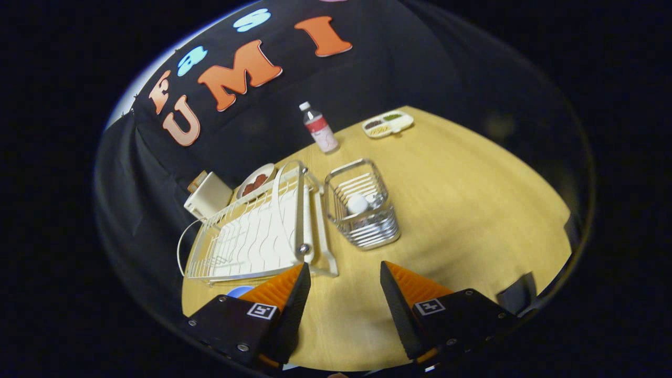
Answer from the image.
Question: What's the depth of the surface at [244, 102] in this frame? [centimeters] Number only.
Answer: 53.7

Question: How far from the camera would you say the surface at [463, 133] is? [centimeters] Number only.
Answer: 33.9

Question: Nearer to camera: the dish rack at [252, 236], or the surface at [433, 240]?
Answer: surface at [433, 240]

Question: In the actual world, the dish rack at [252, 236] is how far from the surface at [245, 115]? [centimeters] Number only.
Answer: 58.3

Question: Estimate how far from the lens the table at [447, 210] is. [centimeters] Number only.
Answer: 24.7

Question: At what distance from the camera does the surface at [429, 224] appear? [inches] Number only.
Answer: 9.6

